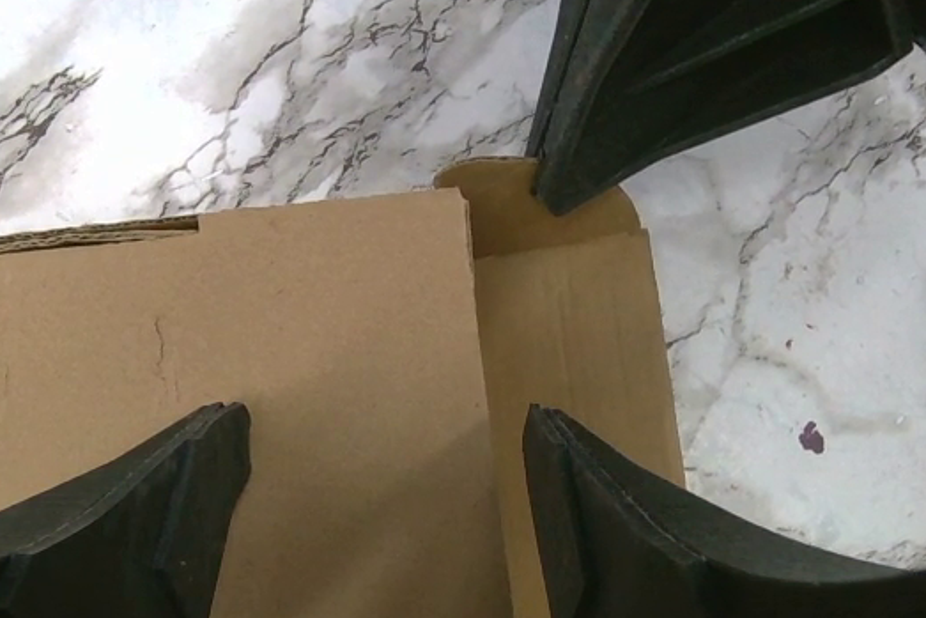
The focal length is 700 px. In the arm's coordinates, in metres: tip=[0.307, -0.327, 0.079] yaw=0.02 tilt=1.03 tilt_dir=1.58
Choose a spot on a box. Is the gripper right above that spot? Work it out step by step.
Box: pixel (388, 335)
Going straight down, the gripper lands at: (380, 424)
Error right in the image ≈ 0.001 m
Error up in the image ≈ 0.020 m
Image right, in the arm's axes = (cos(yaw), sin(yaw)) = (cos(0.02), sin(0.02)) = (1.000, 0.020)
Image up, in the arm's axes = (-sin(yaw), cos(yaw)) = (-0.020, 1.000)
Move = error right * image right + error up * image up = 0.001 * (1.000, 0.020) + 0.020 * (-0.020, 1.000) = (0.001, 0.020) m
New position = tip + move = (0.307, -0.327) + (0.001, 0.020) = (0.308, -0.307) m
Distance to move = sqrt(0.001^2 + 0.020^2) = 0.02002 m
Lined up (within 0.02 m)? 0.02002 >= 0.02, so no
